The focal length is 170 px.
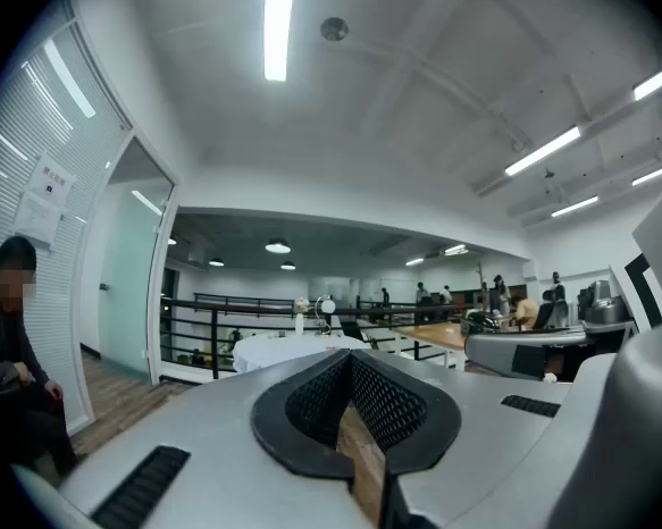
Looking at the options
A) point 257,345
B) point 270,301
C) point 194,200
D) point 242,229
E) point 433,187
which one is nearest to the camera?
point 257,345

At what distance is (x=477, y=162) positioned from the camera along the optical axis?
95.48 inches

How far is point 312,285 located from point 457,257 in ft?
17.850

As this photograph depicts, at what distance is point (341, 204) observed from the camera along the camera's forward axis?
2.210m

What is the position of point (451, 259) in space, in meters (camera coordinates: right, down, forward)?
(4.422, -0.198, 5.493)

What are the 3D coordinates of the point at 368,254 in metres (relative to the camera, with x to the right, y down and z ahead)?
(1.492, -0.389, 6.749)

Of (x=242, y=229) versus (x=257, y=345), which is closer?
(x=257, y=345)

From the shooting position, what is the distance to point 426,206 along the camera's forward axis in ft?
8.213

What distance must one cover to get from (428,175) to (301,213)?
2.432m

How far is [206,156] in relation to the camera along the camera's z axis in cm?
201.9

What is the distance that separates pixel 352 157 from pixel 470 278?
17.929 feet

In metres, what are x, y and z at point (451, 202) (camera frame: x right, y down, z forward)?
(2.206, -1.165, 2.657)

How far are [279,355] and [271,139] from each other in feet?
9.272

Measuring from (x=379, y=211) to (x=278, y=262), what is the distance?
479.4 cm

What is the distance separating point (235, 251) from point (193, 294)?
2.273m

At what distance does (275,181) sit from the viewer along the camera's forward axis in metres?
2.124

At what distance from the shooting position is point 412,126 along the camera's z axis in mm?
2128

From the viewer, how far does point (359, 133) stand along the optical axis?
2.390 meters

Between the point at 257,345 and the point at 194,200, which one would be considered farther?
the point at 194,200

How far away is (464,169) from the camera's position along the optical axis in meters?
2.649

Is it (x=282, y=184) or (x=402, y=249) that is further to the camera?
(x=402, y=249)

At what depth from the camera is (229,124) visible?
191.8 centimetres

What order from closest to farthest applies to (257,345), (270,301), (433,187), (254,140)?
(257,345)
(254,140)
(433,187)
(270,301)
